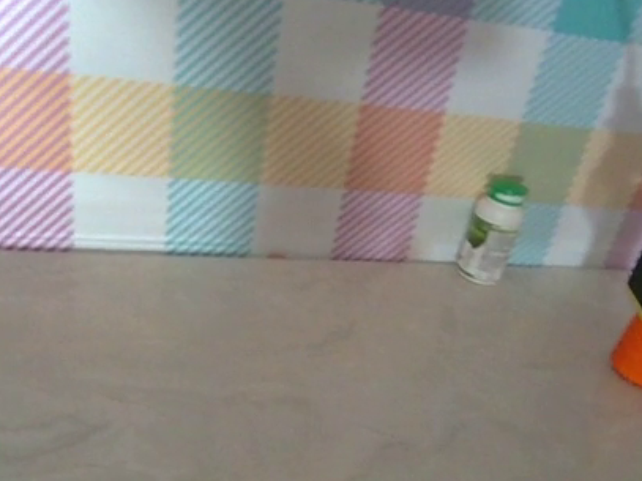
Euclidean the green-capped bottle at pixel (492,231)–point (306,7) = 28.6 centimeters
camera range to point (122,51) = 53.4 centimeters
which farther the green-capped bottle at pixel (492,231) or point (590,470) = the green-capped bottle at pixel (492,231)
point (122,51) / point (67,120) distance = 7.8 centimeters
point-to-point distance point (429,423)–point (134,221) = 33.7 centimeters
point (590,470) ↔ point (199,454) distance = 28.0 centimeters
